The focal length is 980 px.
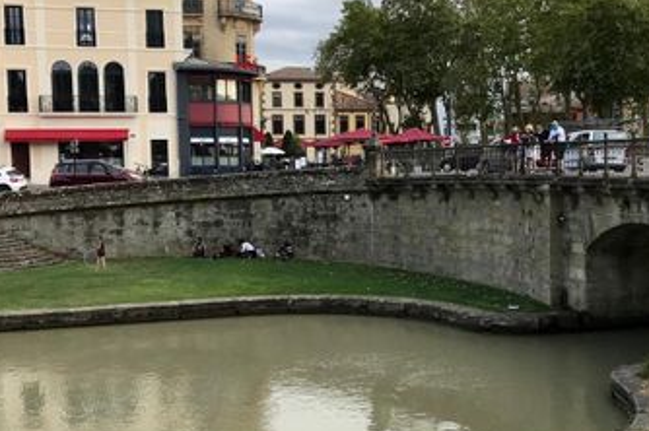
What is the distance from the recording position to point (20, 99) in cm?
4719

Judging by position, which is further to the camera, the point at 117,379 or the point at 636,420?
the point at 117,379

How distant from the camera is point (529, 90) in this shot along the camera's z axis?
237ft

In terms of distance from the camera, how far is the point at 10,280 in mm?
29989

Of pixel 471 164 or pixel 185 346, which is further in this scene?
pixel 471 164

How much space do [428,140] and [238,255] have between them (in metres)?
13.9

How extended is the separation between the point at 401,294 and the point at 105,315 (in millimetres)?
8047

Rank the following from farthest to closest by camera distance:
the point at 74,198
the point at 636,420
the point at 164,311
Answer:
1. the point at 74,198
2. the point at 164,311
3. the point at 636,420

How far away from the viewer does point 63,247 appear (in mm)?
35103

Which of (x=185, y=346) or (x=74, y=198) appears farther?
(x=74, y=198)

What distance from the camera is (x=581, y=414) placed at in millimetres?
16964

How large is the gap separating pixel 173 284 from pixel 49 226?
25.7ft

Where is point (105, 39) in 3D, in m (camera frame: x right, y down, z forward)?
(-10.28, -8.33, 47.58)

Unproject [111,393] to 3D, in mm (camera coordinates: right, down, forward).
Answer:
(-4068, 3418, 19520)

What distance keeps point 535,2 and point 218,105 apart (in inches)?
644

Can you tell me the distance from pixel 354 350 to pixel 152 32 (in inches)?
1152

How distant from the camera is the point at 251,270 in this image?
31.7m

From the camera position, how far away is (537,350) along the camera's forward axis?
22074 mm

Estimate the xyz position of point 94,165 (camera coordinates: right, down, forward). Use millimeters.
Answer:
(-9011, -1963, 39780)

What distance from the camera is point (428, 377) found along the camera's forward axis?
19.9 meters

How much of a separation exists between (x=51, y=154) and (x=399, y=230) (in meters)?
21.3

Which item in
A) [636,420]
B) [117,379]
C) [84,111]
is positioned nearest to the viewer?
[636,420]

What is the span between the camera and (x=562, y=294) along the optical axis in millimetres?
24896
